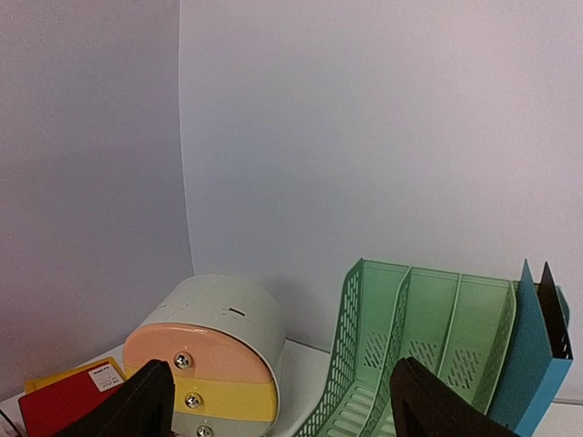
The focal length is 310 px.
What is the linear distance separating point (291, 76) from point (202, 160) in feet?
1.08

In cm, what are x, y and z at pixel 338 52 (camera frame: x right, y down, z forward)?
(10.1, -31.5, 52.9)

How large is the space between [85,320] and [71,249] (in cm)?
17.8

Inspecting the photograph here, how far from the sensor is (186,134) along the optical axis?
80.1cm

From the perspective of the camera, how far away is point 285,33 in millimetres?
575

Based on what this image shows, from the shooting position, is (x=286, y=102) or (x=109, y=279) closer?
(x=286, y=102)

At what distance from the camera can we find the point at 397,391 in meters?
0.09

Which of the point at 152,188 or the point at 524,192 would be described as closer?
the point at 524,192

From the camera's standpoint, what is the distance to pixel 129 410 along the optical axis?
0.218 feet

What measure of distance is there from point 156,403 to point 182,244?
2.726ft

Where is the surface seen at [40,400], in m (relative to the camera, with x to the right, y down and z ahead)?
(-0.477, 0.353, 0.408)

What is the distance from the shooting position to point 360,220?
587mm

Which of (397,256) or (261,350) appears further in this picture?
(397,256)

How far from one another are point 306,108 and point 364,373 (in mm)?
531

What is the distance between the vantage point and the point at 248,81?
0.65 meters

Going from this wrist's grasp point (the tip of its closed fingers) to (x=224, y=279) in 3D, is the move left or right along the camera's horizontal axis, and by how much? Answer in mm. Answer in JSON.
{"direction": "left", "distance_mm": 96}

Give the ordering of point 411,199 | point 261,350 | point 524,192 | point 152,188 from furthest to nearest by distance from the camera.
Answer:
1. point 152,188
2. point 411,199
3. point 524,192
4. point 261,350

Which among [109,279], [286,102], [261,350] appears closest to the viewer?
[261,350]

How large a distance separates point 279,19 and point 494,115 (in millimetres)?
465

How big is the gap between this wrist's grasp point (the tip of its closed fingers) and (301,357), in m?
0.63

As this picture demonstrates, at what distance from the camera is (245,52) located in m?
0.64

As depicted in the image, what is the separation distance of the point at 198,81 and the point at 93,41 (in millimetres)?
292

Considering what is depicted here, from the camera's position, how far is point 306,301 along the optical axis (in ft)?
2.31

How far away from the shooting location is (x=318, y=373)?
608mm

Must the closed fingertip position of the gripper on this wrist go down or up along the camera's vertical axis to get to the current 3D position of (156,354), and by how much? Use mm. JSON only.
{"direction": "down", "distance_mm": 125}

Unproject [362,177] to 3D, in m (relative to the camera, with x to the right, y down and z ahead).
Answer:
(0.143, -0.076, 0.566)

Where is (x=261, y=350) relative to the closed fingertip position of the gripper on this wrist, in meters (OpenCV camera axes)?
(-0.028, 0.112, 0.274)
